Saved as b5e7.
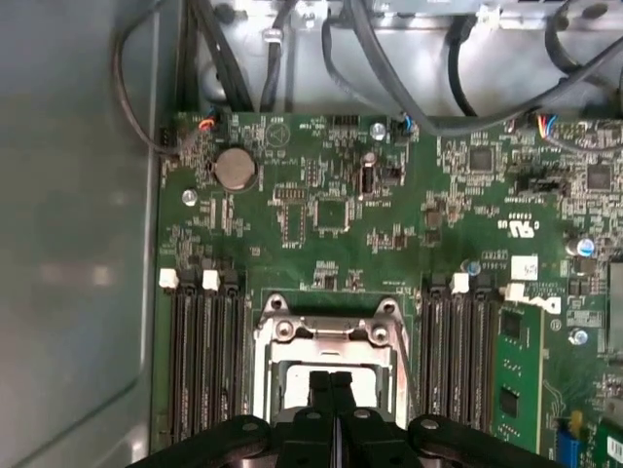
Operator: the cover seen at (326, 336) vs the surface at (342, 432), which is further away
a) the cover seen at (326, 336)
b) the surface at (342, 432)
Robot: a)
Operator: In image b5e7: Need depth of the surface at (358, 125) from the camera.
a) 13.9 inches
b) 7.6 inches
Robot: b)
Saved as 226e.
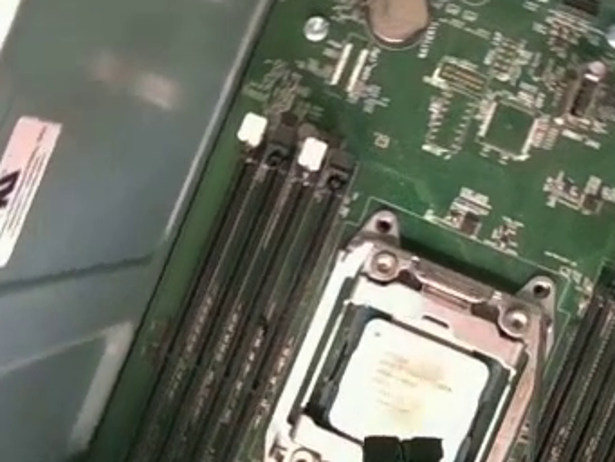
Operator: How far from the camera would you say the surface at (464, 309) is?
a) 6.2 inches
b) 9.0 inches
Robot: b)
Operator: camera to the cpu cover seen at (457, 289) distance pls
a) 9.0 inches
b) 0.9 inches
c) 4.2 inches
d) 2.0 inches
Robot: a)
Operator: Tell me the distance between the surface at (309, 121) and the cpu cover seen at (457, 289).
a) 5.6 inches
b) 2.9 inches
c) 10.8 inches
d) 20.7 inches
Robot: b)
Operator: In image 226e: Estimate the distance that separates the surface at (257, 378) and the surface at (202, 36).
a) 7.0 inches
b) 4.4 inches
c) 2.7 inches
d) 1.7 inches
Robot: b)
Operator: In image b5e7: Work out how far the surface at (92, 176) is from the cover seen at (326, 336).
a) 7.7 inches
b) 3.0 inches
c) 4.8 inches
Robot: c)
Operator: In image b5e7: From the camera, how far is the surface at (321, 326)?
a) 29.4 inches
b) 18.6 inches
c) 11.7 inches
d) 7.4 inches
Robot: d)
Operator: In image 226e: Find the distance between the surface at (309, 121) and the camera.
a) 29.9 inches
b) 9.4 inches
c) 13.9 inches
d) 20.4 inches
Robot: b)
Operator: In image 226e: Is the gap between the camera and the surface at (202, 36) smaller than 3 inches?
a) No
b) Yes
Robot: a)
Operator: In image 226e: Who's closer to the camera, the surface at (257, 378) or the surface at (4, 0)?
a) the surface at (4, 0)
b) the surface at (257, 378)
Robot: a)
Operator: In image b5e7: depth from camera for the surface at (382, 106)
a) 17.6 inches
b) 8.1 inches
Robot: b)
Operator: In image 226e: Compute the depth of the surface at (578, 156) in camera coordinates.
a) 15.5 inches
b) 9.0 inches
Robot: b)
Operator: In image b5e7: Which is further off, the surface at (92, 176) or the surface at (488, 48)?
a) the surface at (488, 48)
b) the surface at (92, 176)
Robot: a)
